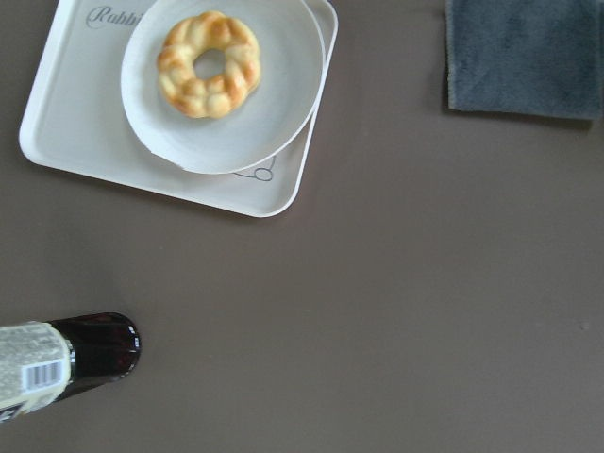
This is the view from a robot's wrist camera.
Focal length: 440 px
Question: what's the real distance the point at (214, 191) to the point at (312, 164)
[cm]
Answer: 9.8 cm

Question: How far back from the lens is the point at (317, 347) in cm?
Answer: 38.6 cm

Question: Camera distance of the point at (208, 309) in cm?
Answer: 40.9 cm

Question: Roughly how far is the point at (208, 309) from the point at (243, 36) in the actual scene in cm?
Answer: 25.6 cm

